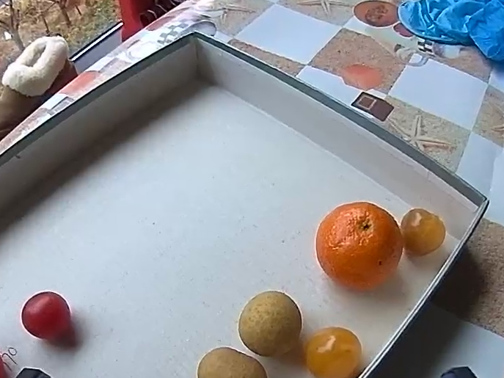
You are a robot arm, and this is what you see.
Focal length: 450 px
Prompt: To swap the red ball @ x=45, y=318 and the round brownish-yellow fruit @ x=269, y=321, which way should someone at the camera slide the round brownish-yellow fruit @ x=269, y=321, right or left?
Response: left

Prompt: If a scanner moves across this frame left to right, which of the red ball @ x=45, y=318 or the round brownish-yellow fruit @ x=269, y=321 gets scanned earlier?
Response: the red ball

